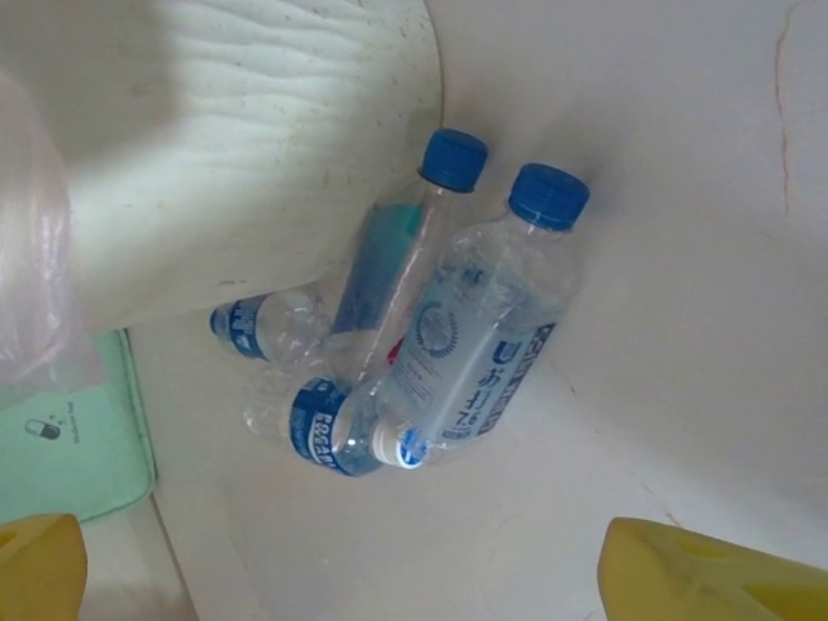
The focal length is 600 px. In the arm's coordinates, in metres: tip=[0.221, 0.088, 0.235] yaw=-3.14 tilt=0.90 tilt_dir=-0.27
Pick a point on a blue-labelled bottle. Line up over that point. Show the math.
Blue-labelled bottle: at (496, 298)
Where the gripper would land: (787, 326)
Gap right in the picture ≈ -0.097 m
Gap up in the picture ≈ 0.002 m
Picture right, in the arm's axes = (cos(yaw), sin(yaw)) = (cos(-3.14), sin(-3.14)) = (-1.000, -0.002)
Picture up, in the arm's axes = (-sin(yaw), cos(yaw)) = (0.002, -1.000)
Move = gap right × picture right + gap up × picture up = -0.097 × (-1.000, -0.002) + 0.002 × (0.002, -1.000) = (0.097, -0.002) m
Goal = tip + move = (0.221, 0.088) + (0.097, -0.002) = (0.318, 0.086) m
Length of the move = √(0.097² + (-0.002)²) = 0.097 m
Lined up before the move (within 0.02 m)? 0.097 ≥ 0.02, so no
